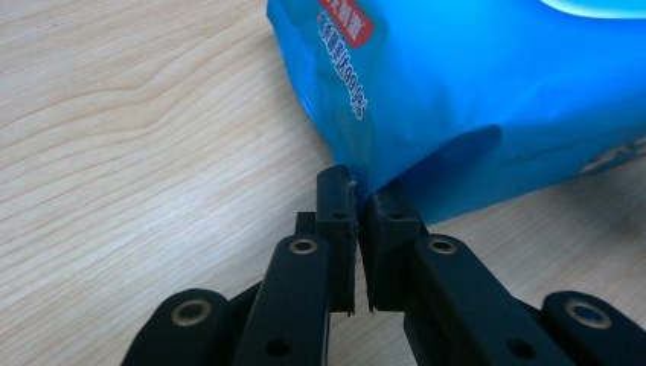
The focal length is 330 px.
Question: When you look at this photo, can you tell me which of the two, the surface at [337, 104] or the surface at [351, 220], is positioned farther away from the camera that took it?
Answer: surface at [337, 104]

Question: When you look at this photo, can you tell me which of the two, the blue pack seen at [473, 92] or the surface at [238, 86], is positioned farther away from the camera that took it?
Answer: surface at [238, 86]

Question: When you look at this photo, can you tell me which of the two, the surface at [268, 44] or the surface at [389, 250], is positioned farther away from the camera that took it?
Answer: surface at [268, 44]

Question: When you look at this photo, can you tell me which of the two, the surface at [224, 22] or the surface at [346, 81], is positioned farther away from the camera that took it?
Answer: surface at [224, 22]

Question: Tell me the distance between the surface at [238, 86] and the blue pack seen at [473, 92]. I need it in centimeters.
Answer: 10.8

